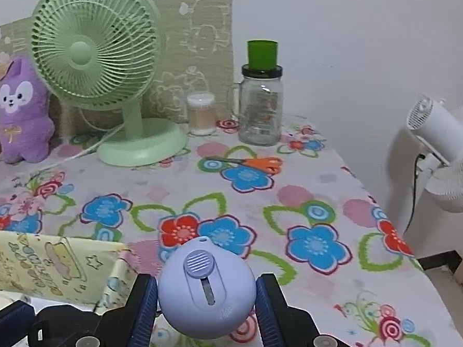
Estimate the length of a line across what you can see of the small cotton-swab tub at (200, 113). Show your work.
Real size ~ 8.6 cm
Edges: (200, 92), (202, 135)
Apparent size = sqrt((202 - 200)**2 + (135 - 92)**2) = 43 px
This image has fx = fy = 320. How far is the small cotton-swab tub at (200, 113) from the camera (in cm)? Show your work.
Depth = focal length * real size / apparent size = 320 * 8.6 / 43 = 64.0 cm
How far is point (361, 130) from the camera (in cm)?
72.0
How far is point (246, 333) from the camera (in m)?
0.275
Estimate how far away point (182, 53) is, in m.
0.593
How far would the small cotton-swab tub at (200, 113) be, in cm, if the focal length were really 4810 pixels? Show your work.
Depth = focal length * real size / apparent size = 4810 * 8.6 / 43 = 962.0 cm
